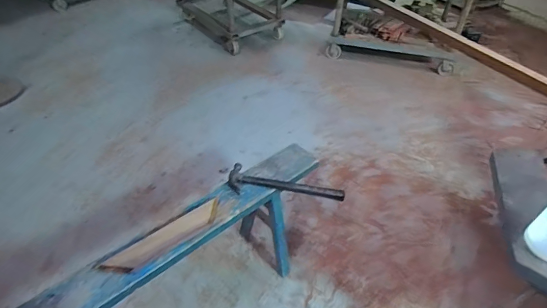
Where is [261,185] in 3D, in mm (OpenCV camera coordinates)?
(-42, 112, 1233)

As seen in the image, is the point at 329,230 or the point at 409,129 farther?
the point at 409,129

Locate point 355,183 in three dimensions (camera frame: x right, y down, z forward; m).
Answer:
(0.463, 0.168, 1.969)

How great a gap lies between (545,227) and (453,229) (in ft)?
3.686

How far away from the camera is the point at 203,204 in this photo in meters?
1.163

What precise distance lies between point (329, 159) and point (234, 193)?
3.301 ft

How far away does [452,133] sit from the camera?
7.770 ft

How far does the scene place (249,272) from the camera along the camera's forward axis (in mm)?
1536

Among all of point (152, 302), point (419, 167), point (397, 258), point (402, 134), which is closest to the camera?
point (152, 302)

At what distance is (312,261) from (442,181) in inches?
36.41

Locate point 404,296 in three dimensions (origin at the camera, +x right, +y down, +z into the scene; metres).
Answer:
(0.554, 0.601, 1.475)

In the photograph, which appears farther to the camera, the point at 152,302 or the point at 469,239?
the point at 469,239

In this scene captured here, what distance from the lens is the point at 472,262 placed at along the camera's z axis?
5.194ft

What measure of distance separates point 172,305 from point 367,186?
1162mm

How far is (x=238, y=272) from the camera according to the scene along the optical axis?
1.520 meters

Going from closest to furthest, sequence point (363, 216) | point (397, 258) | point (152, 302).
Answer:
point (152, 302) < point (397, 258) < point (363, 216)

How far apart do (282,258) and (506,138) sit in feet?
5.450

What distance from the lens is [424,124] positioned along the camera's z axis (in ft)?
7.928

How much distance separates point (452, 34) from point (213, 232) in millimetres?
1124

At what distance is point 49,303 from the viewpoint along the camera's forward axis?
93.7 cm

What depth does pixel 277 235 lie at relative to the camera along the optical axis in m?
1.352

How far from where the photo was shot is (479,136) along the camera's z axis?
7.651 feet
